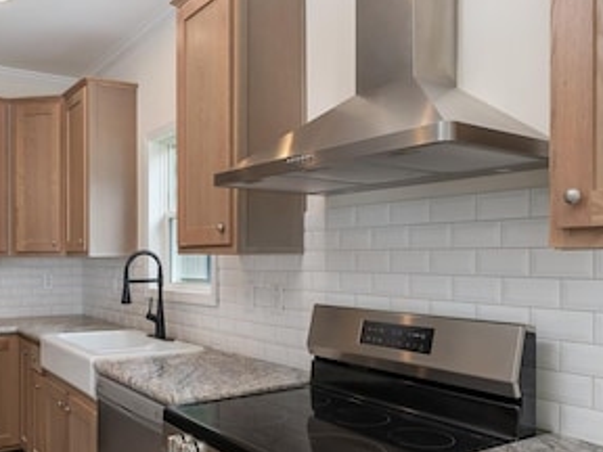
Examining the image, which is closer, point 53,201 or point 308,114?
point 308,114

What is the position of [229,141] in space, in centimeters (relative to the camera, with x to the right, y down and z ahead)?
(-27, -30, 212)

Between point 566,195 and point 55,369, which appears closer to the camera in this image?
point 566,195

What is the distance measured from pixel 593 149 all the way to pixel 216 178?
1048 mm

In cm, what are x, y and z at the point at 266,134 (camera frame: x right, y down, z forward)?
(-14, -34, 222)

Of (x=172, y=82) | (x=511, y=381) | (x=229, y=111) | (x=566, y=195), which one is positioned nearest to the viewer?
(x=566, y=195)

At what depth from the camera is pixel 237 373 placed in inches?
85.5

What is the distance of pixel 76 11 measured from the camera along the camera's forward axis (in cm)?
325

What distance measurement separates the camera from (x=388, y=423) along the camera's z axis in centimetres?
159

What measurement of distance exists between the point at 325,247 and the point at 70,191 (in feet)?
7.48

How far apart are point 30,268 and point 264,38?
290cm

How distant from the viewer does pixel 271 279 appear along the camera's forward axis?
244 centimetres

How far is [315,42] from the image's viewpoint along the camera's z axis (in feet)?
7.50

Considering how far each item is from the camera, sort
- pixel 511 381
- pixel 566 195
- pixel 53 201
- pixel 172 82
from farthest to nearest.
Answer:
pixel 53 201
pixel 172 82
pixel 511 381
pixel 566 195

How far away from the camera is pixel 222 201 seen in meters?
2.17

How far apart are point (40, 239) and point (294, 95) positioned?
2.40 m

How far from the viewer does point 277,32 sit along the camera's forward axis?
7.44 feet

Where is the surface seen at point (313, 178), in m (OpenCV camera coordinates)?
(0.02, -0.14, 1.78)

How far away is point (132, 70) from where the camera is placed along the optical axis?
3700 mm

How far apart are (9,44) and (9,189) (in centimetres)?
94

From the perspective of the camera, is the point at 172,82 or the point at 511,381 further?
the point at 172,82

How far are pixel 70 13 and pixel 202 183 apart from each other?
1721 millimetres

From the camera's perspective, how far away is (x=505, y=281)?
1.66 meters
